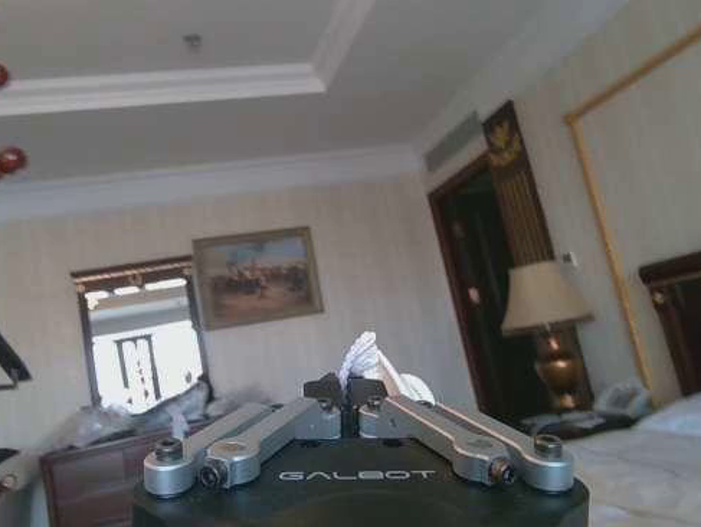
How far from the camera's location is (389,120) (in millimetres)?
3790

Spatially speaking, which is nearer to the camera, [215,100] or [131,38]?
[131,38]

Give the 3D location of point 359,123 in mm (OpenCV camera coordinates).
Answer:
(52, -921, 3726)

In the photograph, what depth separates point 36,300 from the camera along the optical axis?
3.34 meters

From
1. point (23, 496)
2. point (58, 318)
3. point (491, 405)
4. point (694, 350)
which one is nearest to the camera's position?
point (694, 350)

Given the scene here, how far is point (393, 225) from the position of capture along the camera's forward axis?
4.20m

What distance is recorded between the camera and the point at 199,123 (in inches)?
124.83

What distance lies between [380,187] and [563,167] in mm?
1545

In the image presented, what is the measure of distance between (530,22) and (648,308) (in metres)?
1.52

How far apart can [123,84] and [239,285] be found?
58.73 inches

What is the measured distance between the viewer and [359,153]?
13.890ft

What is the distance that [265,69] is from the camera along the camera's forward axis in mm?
2997

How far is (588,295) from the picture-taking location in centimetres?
291.6

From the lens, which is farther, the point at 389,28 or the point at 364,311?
the point at 364,311

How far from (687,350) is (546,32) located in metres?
1.64

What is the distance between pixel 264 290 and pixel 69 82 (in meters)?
1.74

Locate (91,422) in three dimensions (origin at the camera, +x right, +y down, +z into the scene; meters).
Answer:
(-1.376, 0.846, 2.914)

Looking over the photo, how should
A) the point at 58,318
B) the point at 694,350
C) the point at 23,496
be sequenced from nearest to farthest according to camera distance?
the point at 694,350
the point at 23,496
the point at 58,318

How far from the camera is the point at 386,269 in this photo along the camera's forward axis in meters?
4.11

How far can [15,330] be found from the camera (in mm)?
3264

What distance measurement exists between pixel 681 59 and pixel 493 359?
230.1 centimetres

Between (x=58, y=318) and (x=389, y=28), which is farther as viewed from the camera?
(x=58, y=318)

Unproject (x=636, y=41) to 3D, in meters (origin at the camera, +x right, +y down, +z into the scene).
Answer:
(1.194, -0.932, 2.442)
